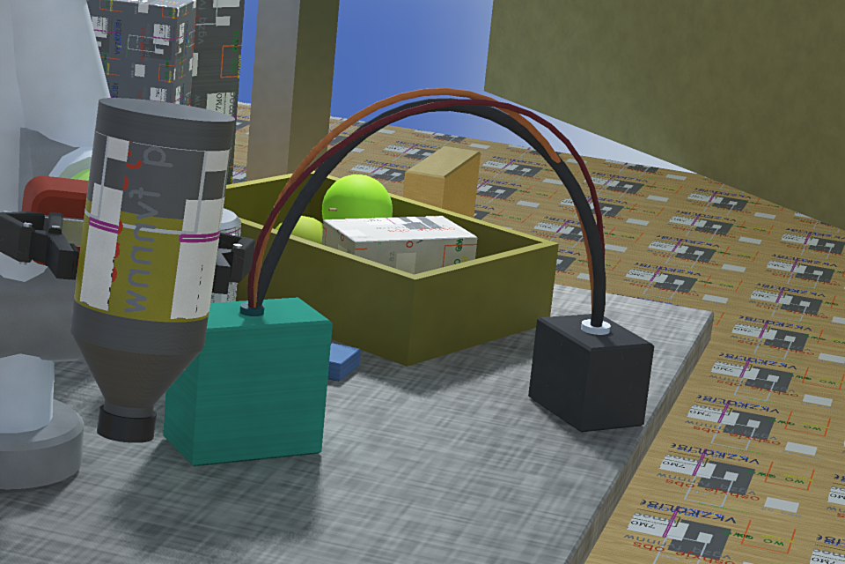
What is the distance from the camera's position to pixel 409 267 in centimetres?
172.2

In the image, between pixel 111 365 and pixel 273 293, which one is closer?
pixel 111 365

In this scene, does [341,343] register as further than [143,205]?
Yes

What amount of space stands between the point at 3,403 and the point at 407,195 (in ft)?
9.855

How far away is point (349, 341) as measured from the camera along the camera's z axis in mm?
1670

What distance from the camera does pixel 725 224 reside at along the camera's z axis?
18.475 feet

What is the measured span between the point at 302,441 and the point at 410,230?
0.369 metres

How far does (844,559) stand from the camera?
3425 millimetres

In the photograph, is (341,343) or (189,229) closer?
(189,229)

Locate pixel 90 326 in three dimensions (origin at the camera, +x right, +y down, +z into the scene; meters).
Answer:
(-0.169, 0.023, 1.007)

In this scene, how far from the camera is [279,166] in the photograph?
3.554 m

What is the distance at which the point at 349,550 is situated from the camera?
4.185 ft

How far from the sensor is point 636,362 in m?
1.526

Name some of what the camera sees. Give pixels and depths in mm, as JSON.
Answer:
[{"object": "block", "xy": [342, 361], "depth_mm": 1583}]

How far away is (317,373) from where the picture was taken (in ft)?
4.617

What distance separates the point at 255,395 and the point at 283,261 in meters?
0.330

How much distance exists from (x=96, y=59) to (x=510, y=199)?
4428 mm

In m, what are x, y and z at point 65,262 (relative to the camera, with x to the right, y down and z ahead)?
(-0.184, -0.010, 1.022)
